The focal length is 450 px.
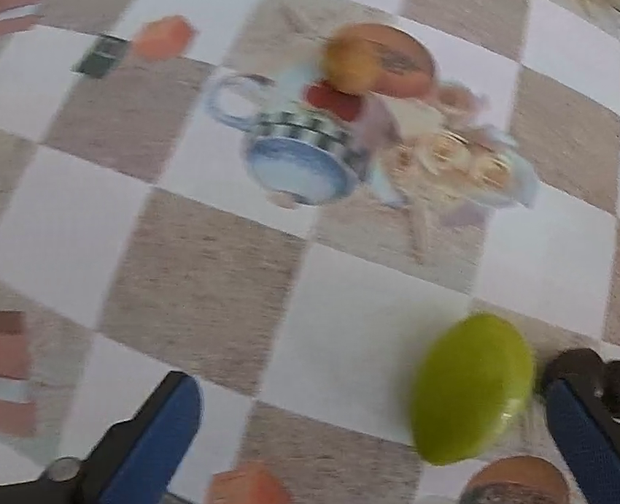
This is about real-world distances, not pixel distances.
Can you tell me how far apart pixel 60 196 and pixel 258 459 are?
130 mm

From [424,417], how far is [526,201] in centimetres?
10.3

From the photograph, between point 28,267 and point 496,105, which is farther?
point 496,105

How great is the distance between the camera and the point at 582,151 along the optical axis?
183mm

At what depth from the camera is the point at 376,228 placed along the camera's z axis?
170 mm

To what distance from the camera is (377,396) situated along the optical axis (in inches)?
6.08

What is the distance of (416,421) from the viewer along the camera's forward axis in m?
0.135

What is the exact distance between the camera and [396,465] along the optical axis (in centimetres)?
14.8

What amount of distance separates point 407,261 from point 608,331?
9.8 cm

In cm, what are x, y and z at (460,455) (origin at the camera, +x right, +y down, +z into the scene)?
(4.7, 6.7, 12.9)

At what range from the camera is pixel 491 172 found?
17.8cm

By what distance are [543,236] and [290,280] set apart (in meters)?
0.107

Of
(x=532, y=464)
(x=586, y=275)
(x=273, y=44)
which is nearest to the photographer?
(x=532, y=464)

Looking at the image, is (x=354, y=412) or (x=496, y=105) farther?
(x=496, y=105)

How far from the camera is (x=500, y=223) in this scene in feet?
0.567

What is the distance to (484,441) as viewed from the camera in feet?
0.411

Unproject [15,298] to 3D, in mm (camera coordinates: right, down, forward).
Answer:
(-123, 19, 156)
